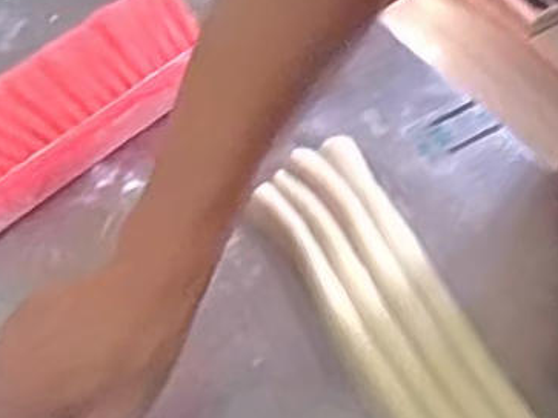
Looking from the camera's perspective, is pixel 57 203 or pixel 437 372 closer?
pixel 437 372

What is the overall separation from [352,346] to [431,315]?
0.049 meters

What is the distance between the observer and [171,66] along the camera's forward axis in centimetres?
61.6

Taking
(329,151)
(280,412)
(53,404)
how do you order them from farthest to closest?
1. (329,151)
2. (280,412)
3. (53,404)

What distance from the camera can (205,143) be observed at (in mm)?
413

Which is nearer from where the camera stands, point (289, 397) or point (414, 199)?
point (289, 397)

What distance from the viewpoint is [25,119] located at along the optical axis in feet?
1.925

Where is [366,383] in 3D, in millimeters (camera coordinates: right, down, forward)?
(48, 95, 510)

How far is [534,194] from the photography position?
589mm

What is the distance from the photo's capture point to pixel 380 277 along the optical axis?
1.765 feet

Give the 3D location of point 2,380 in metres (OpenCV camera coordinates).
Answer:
(-0.126, 0.078, 0.425)

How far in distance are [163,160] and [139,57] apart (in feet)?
0.665

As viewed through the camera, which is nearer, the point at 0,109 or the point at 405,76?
the point at 0,109

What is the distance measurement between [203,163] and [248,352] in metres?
0.156

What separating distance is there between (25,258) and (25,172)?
0.054 m

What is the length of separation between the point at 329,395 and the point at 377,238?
9.7cm

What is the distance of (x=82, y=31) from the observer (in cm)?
61.7

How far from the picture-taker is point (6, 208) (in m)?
0.578

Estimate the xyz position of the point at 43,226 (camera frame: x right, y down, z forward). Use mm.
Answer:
(-151, 11, 590)

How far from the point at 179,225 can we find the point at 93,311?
0.181 ft

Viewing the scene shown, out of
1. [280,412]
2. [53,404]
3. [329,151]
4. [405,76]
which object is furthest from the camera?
[405,76]

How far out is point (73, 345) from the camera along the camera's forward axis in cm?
41.9

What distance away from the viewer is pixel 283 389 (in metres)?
0.518
